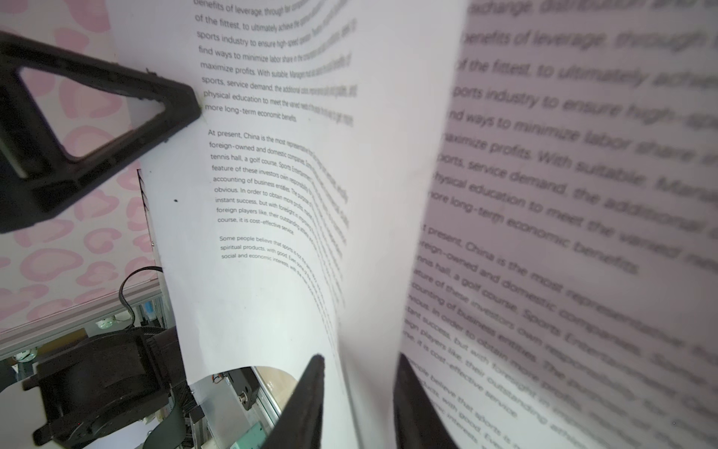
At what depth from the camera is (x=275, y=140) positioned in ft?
0.465

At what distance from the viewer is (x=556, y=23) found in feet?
0.199

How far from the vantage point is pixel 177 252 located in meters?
0.167

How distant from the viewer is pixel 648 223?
0.193 feet

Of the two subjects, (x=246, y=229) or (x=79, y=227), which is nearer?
(x=246, y=229)

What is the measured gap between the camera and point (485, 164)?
7.8 centimetres

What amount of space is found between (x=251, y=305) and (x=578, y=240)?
19.2cm

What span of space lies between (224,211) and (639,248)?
18.2 cm

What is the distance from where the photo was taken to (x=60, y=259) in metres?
0.450

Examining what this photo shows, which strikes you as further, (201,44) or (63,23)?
(63,23)

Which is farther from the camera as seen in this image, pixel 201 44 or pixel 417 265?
pixel 201 44

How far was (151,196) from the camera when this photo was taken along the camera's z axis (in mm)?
156

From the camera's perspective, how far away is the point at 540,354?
0.082m

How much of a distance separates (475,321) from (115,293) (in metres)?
0.745

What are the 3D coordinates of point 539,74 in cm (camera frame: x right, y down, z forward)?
(4.7, -3.6, 6.5)

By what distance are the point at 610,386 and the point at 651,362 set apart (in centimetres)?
1.3

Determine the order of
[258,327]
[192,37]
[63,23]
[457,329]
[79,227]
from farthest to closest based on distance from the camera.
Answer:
[79,227] > [63,23] > [258,327] > [192,37] > [457,329]

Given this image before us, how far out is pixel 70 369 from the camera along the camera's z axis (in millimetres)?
237

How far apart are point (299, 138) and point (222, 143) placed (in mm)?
50

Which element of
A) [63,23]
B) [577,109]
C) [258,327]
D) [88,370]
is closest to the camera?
[577,109]

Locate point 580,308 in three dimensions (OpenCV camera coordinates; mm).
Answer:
(64, 22, 72)

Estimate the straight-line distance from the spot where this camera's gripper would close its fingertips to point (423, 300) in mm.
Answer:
38

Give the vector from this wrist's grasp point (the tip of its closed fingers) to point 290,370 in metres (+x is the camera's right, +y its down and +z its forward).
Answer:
(-0.054, 0.061, 0.113)

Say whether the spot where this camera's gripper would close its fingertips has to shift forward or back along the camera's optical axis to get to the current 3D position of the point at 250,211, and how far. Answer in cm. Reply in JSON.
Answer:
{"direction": "forward", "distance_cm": 6.6}

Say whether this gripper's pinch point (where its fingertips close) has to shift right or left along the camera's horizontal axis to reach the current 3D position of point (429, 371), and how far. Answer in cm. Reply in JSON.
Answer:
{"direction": "right", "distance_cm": 3.4}

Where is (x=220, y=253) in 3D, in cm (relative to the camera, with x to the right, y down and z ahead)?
(-9.3, 1.7, 17.0)

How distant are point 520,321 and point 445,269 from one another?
0.091 ft
